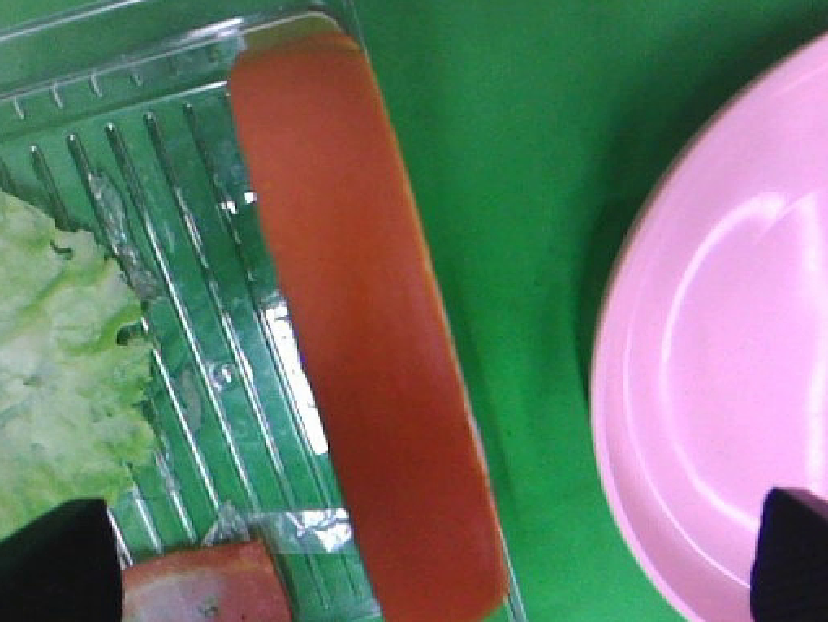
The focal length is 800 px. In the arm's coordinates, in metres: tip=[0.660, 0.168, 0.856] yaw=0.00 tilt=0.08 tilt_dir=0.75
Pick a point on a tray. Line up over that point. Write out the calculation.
Tray: pixel (90, 111)
Going straight down, the gripper lands at: (434, 550)
Error right in the image ≈ -0.085 m
Error up in the image ≈ 0.057 m
Image right, in the arm's axes = (cos(yaw), sin(yaw)) = (cos(0.00), sin(0.00)) = (1.000, 0.000)
Image up, in the arm's axes = (-sin(yaw), cos(yaw)) = (0.000, 1.000)
Move = error right · image right + error up · image up = -0.085 · (1.000, 0.000) + 0.057 · (0.000, 1.000) = (-0.085, 0.057) m
Target = tip + move = (0.660, 0.168) + (-0.085, 0.057) = (0.575, 0.225) m
Length of the move = √((-0.085)² + 0.057²) = 0.102 m
Lined up already (within 0.02 m)? 0.102 ≥ 0.02, so no
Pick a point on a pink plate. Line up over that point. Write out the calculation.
Pink plate: pixel (780, 330)
Going straight down, the gripper lands at: (434, 550)
Error right in the image ≈ 0.113 m
Error up in the image ≈ -0.001 m
Image right, in the arm's axes = (cos(yaw), sin(yaw)) = (cos(0.00), sin(0.00)) = (1.000, 0.000)
Image up, in the arm's axes = (-sin(yaw), cos(yaw)) = (0.000, 1.000)
Move = error right · image right + error up · image up = 0.113 · (1.000, 0.000) + (-0.001) · (0.000, 1.000) = (0.113, -0.001) m
Target = tip + move = (0.660, 0.168) + (0.113, -0.001) = (0.773, 0.167) m
Length of the move = √(0.113² + (-0.001)²) = 0.113 m
Lined up already (within 0.02 m)? 0.113 ≥ 0.02, so no
